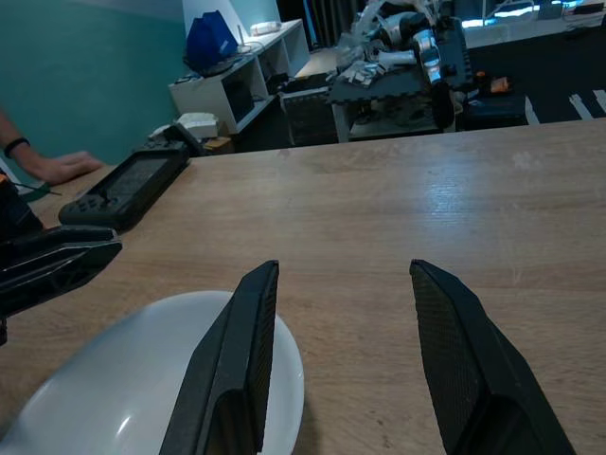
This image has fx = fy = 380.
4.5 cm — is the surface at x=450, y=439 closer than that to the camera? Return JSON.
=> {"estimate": false}
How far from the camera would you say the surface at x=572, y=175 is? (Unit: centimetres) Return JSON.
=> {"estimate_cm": 33.4}
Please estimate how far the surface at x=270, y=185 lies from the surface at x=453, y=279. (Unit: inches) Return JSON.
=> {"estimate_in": 15.5}
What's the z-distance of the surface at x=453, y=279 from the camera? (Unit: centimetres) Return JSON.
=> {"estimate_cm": 9.2}
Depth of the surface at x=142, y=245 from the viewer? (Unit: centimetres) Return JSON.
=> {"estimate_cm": 43.3}
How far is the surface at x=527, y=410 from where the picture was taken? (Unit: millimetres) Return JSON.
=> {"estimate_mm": 61}
